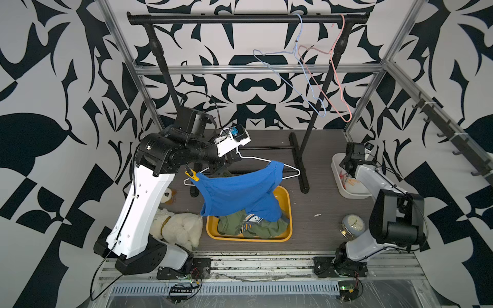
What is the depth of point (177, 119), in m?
0.423
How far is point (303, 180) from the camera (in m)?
0.971
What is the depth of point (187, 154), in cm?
41.2
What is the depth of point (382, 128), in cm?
96.3
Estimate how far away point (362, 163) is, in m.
0.669
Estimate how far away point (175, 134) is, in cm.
42.7
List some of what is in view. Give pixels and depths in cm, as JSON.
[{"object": "pink wire hanger", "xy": [344, 102], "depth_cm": 113.4}, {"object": "small round alarm clock", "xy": [351, 225], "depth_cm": 81.9}]
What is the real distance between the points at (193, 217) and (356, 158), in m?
0.678
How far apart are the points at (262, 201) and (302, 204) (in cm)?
26.2
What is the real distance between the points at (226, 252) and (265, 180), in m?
0.403
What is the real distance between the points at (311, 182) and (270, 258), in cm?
41.5
